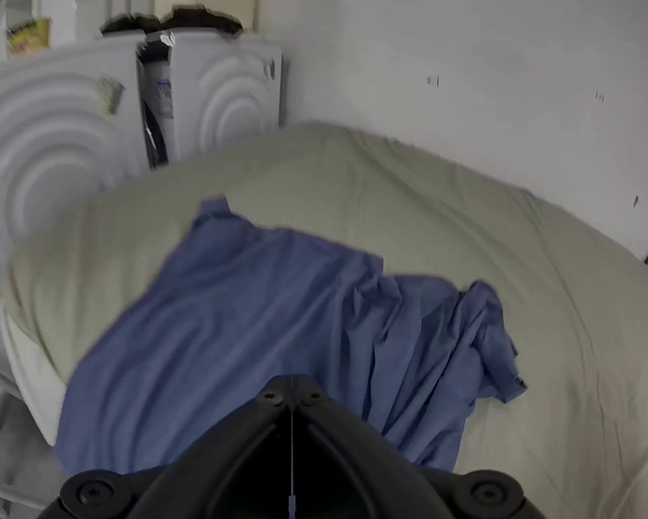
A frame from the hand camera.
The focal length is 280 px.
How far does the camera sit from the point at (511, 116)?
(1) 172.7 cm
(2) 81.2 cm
(2)
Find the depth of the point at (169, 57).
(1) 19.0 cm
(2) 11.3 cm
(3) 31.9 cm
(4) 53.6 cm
(4)
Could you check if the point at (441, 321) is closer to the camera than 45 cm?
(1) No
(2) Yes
(2)
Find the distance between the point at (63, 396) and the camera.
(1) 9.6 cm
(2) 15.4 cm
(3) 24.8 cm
(2)
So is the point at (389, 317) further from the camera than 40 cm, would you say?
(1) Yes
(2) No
(2)
